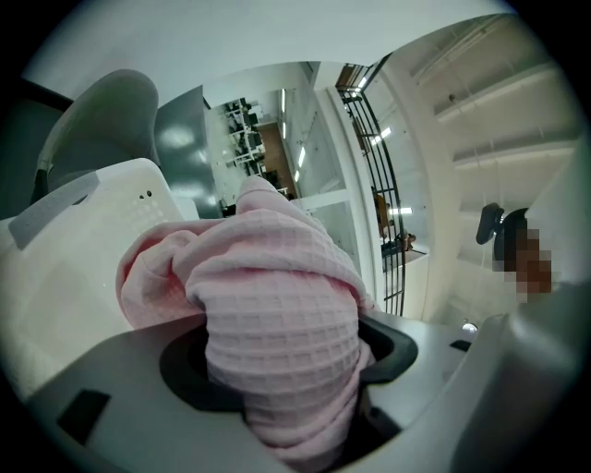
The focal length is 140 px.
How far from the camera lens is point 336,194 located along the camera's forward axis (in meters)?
2.565

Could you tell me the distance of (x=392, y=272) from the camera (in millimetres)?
3140

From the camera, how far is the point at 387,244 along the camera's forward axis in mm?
3078

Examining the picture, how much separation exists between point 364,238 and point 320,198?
1.208 metres

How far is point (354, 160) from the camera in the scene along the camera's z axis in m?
2.448

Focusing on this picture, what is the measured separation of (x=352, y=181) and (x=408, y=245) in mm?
2388

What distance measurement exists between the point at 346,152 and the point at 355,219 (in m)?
1.359

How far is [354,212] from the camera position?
2.621 m

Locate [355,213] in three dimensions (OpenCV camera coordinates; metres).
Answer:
(1.161, -0.449, 2.623)

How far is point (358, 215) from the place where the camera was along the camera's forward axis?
2630mm

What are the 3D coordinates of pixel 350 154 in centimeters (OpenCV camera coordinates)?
(108.8, -164.5, 247.6)

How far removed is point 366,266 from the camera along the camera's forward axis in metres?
2.754

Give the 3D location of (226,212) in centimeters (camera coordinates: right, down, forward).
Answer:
(-152.9, -52.1, 288.0)

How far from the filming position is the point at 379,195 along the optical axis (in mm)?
2917

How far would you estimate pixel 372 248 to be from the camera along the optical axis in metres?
2.643
